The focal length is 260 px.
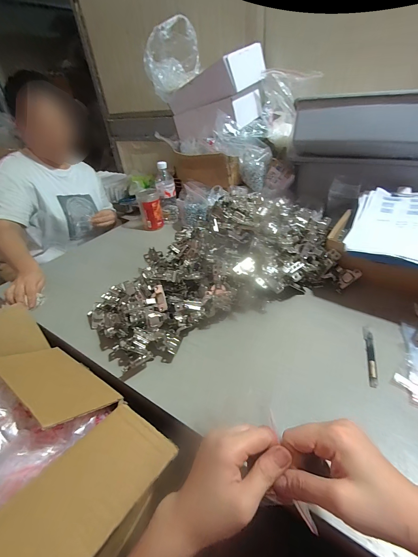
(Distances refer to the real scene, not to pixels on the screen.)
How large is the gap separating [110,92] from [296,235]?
1.275 m

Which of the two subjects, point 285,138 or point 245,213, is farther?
point 285,138

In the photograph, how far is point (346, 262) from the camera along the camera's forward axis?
2.041ft

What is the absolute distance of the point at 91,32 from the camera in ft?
3.872

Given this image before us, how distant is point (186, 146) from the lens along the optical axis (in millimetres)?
959

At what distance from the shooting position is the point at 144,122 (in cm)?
132.8

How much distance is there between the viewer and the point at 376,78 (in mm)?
803

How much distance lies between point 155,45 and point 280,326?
96.8 cm

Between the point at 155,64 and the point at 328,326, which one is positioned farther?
the point at 155,64

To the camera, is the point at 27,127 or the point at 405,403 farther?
the point at 27,127

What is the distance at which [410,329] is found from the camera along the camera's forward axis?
0.503 metres

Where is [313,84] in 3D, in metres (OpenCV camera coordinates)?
(0.335, -0.624, 0.835)

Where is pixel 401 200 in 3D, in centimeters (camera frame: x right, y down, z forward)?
(48.3, -19.7, 65.2)

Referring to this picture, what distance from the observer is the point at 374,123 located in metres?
0.645

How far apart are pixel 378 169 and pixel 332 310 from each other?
42.0 cm

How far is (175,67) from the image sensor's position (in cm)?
88.0

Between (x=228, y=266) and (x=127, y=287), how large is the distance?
248 millimetres

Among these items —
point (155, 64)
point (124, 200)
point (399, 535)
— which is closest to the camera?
point (399, 535)

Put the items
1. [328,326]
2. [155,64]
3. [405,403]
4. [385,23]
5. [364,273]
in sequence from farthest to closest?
1. [155,64]
2. [385,23]
3. [364,273]
4. [328,326]
5. [405,403]

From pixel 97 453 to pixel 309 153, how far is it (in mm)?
887

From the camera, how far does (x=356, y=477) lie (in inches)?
8.30

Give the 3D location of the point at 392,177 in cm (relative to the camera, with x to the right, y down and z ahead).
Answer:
(48.9, -27.0, 69.2)

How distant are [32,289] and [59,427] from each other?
409mm
